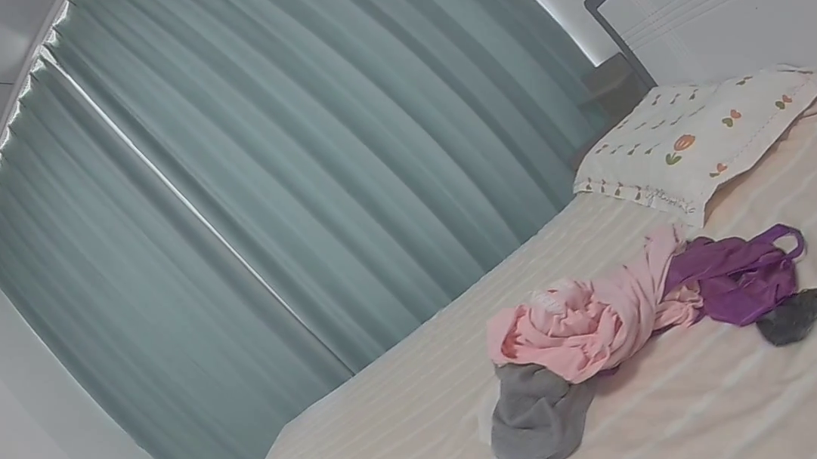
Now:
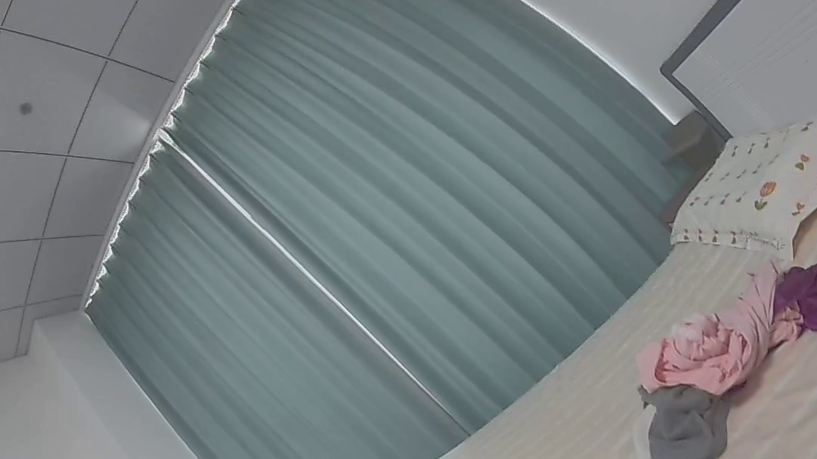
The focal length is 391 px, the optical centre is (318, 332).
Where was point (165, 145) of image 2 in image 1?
[45, 63]
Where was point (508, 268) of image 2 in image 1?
[399, 205]
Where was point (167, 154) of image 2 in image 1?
[47, 73]
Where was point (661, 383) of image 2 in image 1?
[509, 358]
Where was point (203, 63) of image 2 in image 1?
out of view
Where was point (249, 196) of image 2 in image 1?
[129, 119]
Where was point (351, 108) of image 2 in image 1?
[241, 23]
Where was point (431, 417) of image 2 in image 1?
[314, 358]
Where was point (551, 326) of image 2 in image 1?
[444, 270]
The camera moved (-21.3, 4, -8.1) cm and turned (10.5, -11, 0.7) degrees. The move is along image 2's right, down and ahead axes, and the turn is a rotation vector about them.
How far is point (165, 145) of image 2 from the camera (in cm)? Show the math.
Match in image 1: (45, 63)
Lens distortion: too large to triangulate
Depth ≈ 229.3 cm
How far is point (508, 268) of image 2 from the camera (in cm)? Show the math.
Match in image 1: (399, 205)
Lens distortion: too large to triangulate
Depth ≈ 163.0 cm
